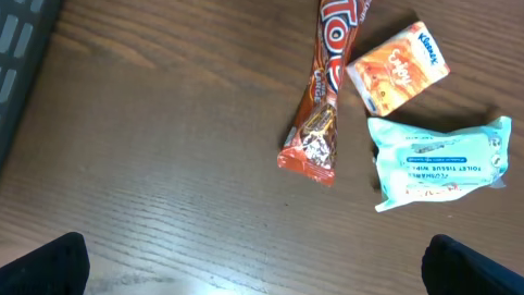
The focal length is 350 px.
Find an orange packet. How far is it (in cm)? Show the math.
Pixel: (393, 73)
Edges: (360, 94), (436, 46)
Span in the image = √((436 - 360)² + (94 - 46)²) = 90 px
Real span ≈ 7.5 cm
Depth = focal length · real span / span in the image = 350 · 7.5 / 90 = 29.2 cm
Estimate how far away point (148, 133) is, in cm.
31.9
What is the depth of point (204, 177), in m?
0.32
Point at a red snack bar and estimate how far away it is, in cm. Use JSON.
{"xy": [308, 154], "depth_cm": 30.0}
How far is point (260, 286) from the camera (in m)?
0.33
